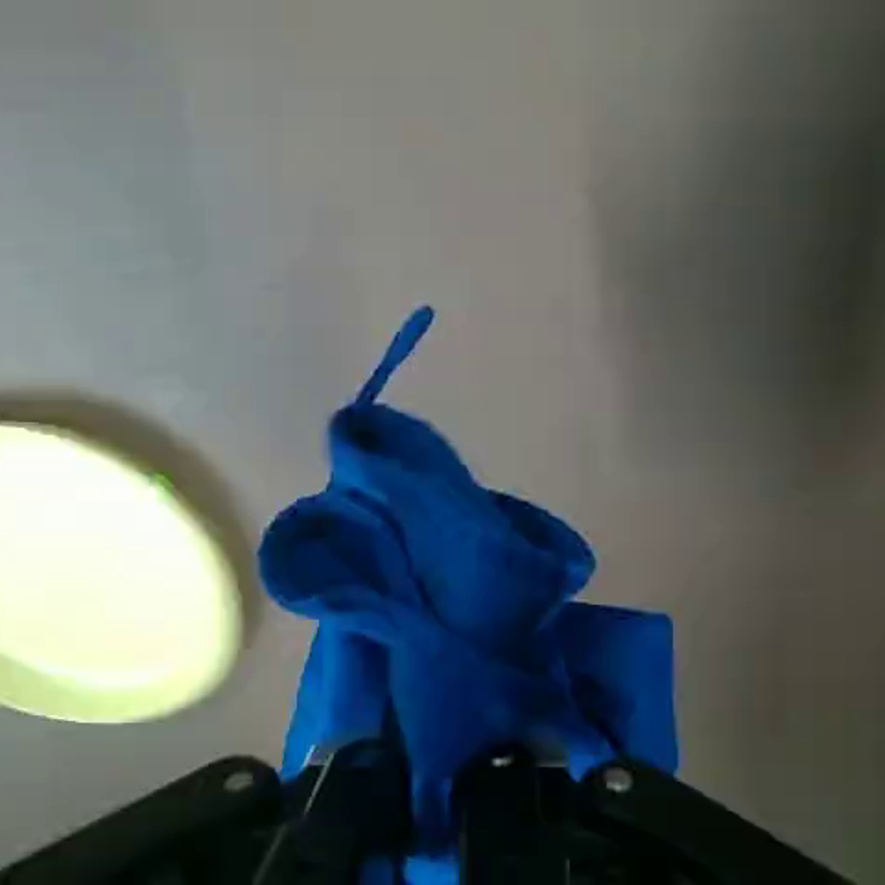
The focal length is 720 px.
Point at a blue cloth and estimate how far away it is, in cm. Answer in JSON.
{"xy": [437, 581], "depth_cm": 13.1}
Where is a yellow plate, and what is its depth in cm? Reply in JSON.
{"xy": [69, 594], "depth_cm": 36.5}
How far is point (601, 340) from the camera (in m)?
0.30
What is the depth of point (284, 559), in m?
0.14
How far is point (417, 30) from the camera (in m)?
0.25
